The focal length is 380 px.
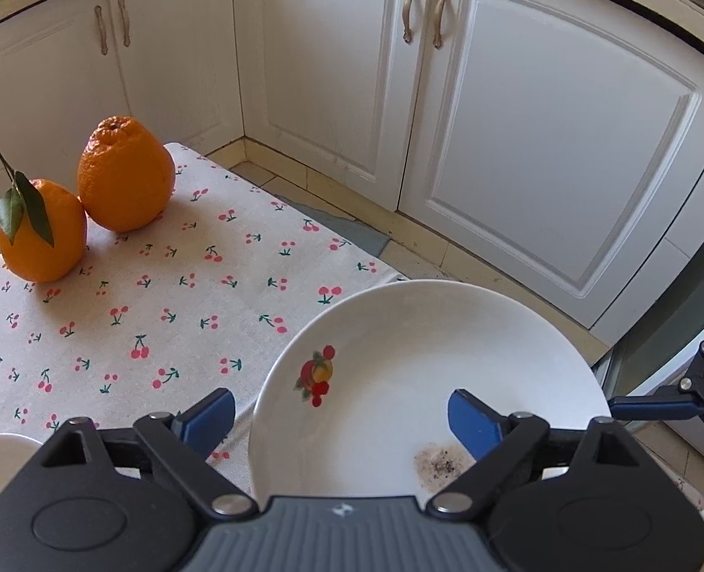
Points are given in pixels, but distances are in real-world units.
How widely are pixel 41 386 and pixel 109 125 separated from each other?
19.3cm

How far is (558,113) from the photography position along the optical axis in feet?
1.864

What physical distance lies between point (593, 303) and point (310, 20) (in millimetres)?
966

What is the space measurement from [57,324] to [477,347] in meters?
0.285

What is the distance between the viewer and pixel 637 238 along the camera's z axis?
59.2cm

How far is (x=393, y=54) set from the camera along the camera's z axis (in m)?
0.702

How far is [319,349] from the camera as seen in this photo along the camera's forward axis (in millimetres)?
190

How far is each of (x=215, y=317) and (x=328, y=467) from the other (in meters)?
0.117

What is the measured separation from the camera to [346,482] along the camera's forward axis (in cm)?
16.5

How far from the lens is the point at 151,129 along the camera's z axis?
0.936m

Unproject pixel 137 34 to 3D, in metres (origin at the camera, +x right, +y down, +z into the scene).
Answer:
(-0.554, -0.673, 0.704)

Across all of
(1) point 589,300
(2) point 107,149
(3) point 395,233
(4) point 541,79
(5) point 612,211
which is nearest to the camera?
(2) point 107,149

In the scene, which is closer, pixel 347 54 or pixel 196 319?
pixel 196 319

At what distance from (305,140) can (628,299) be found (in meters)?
0.972

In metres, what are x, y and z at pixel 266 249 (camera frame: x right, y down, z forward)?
(-0.062, -0.027, 0.267)

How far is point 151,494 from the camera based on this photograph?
0.057m

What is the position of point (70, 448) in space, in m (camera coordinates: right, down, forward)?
(-0.073, 0.041, 0.071)

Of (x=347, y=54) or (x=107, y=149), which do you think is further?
(x=347, y=54)

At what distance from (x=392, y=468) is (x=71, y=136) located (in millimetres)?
1060

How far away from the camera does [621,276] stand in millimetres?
660

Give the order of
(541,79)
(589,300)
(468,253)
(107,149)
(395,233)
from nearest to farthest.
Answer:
(107,149) < (541,79) < (589,300) < (468,253) < (395,233)

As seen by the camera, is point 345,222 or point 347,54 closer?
point 347,54

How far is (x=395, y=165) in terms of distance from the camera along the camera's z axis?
910 millimetres
